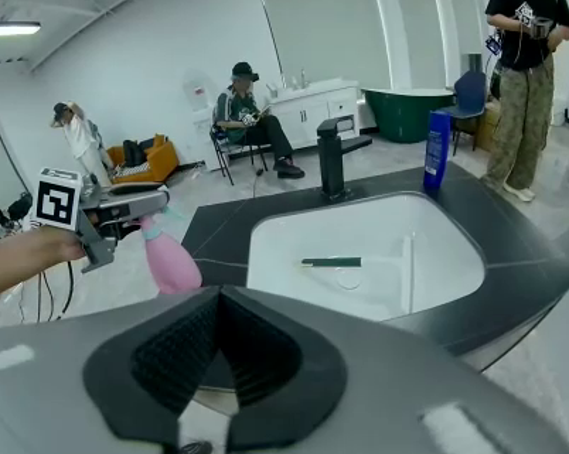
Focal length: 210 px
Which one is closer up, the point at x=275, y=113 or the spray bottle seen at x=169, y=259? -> The spray bottle seen at x=169, y=259.
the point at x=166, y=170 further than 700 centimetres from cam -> No.
